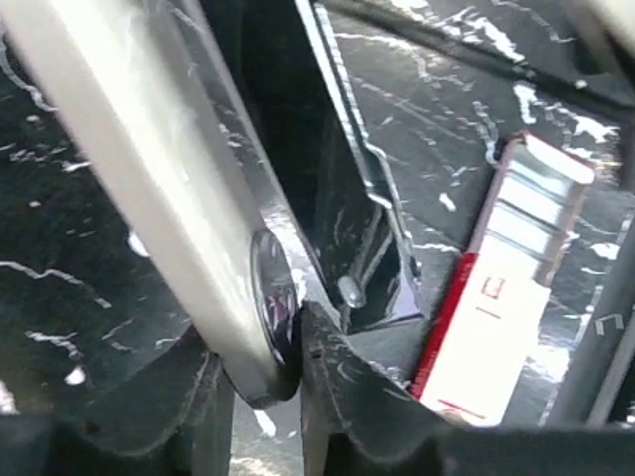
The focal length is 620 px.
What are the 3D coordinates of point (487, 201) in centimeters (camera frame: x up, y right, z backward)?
(1.6, 7.3, -27.2)

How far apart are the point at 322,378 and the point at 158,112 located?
0.047m

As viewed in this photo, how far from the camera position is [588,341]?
0.300m

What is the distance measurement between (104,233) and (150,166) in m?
0.150

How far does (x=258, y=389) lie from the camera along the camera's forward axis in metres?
0.115

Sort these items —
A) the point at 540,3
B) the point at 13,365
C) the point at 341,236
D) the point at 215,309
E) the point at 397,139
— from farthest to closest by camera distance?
the point at 540,3 > the point at 397,139 > the point at 13,365 > the point at 341,236 > the point at 215,309

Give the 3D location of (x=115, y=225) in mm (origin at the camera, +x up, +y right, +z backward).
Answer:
(5, -74, -222)

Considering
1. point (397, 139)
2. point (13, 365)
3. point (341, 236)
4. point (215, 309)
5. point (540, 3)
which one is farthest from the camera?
point (540, 3)

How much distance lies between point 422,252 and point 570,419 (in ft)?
0.375

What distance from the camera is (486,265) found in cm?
26.4

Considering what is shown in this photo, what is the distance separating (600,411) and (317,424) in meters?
0.260

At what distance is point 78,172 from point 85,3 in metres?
0.156

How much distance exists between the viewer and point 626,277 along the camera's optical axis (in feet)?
1.011

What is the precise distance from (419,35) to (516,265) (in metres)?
0.106

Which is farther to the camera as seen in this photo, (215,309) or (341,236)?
(341,236)

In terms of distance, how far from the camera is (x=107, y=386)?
22.3 cm

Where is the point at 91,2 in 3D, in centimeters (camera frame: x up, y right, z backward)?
(2.9, -2.8, -7.4)

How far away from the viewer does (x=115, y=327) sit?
0.223 meters

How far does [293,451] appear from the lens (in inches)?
9.80

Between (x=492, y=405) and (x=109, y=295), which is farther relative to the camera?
(x=492, y=405)

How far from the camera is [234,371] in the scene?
0.366 ft

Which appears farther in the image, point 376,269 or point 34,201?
point 34,201

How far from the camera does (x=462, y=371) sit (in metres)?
0.260
